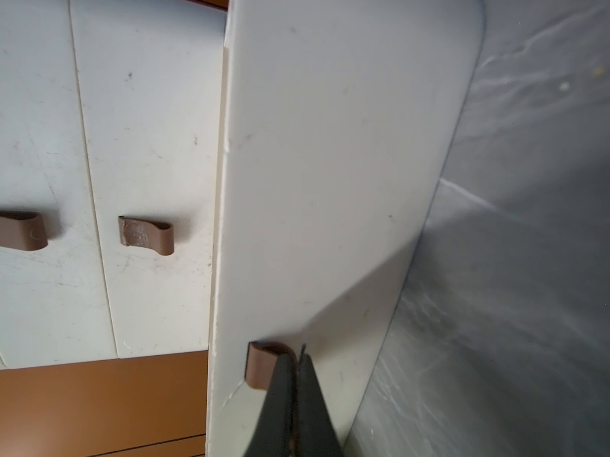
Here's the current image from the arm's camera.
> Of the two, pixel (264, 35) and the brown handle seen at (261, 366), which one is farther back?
The brown handle seen at (261, 366).
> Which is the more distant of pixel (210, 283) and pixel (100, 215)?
Pixel (210, 283).
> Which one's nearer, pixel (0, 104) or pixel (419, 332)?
Pixel (419, 332).
